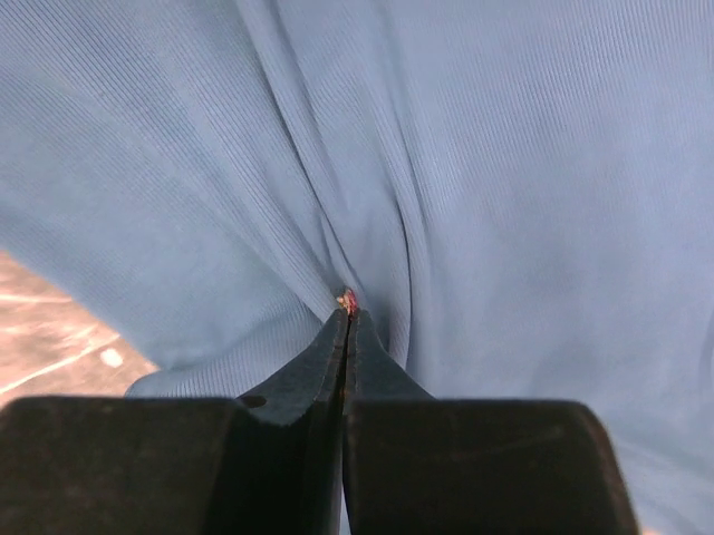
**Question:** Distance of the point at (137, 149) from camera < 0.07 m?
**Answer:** No

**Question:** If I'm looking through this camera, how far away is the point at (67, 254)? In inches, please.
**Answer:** 6.4 in

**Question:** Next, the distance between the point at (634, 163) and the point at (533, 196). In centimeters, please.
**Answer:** 4.1 cm

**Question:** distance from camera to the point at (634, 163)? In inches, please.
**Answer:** 6.6 in

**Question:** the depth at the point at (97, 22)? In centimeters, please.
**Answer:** 13.7 cm

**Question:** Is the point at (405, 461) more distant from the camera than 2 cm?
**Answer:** Yes

